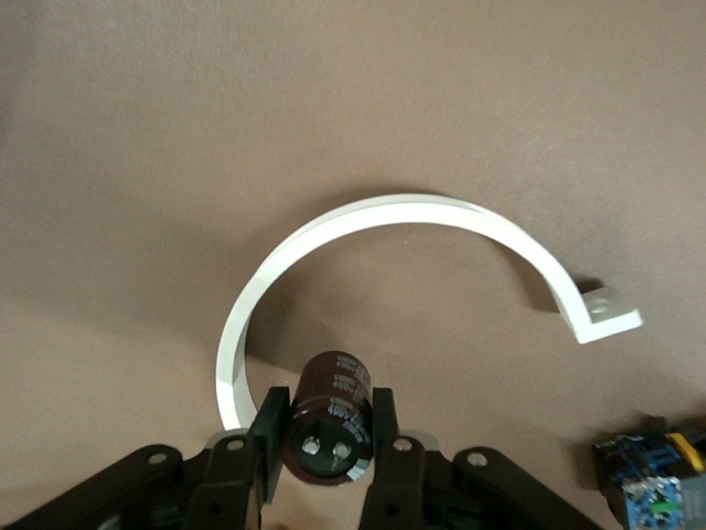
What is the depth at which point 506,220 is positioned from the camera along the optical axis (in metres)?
0.167

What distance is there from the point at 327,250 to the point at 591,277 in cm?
11.5

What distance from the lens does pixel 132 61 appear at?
0.158 m

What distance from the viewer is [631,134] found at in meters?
0.165

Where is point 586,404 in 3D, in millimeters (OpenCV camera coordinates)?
(110, 65, 204)

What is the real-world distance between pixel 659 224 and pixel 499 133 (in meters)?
0.079

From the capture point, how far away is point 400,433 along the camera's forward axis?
132 mm

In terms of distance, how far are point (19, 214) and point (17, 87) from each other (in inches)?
1.96

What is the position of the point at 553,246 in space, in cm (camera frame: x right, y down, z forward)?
(8.3, -1.0, 17.9)

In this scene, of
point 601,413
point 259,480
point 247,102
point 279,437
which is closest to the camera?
point 259,480

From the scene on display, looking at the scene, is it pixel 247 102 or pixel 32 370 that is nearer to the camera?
pixel 247 102

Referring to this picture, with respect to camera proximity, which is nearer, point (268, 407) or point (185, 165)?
point (268, 407)

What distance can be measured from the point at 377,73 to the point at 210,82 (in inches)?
2.49

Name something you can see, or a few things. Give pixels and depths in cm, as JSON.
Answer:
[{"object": "capacitor", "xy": [328, 413], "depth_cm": 13.5}]

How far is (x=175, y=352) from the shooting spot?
196 mm

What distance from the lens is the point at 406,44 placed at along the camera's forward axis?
0.511ft

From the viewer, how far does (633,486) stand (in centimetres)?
19.8

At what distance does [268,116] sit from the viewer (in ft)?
0.538
